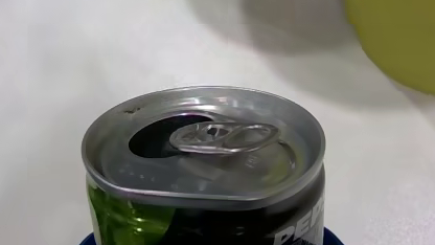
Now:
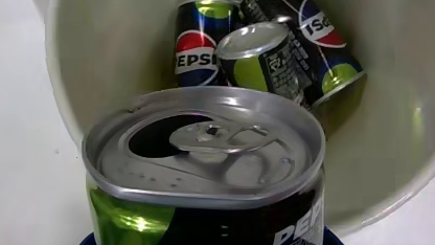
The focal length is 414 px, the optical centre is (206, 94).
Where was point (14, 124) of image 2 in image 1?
[132, 80]
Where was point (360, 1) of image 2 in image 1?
out of view
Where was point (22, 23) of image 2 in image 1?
out of view
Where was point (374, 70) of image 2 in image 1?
out of view
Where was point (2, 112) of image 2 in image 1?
[119, 69]
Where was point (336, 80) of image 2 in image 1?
out of view
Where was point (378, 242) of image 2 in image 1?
out of view
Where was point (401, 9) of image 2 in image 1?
out of view
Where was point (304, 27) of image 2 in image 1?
out of view
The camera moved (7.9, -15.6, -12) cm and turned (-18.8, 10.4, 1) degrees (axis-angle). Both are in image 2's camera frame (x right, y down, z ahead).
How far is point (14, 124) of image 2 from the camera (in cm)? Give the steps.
Same point in image 1: (132, 80)
Lens distortion: small
Corrected for the turn = (132, 80) rotated by (18.8, -10.4, -1) degrees = (40, -66)
Parallax in y = -66 - 124 = -190 px
Pixels from centre = -66 - 94 = -160 px
Depth = (focal length * move down - pixels from centre * move ahead) / parallax = (414 * (-15.6) - (-160) * (-12)) / (-190) = (-6458.4 - 1920) / (-190) = -8378.4 / (-190) = 44.1 cm
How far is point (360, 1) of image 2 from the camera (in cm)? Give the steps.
Same point in image 1: out of view, so can't triangulate
Depth ~ 29.2 cm
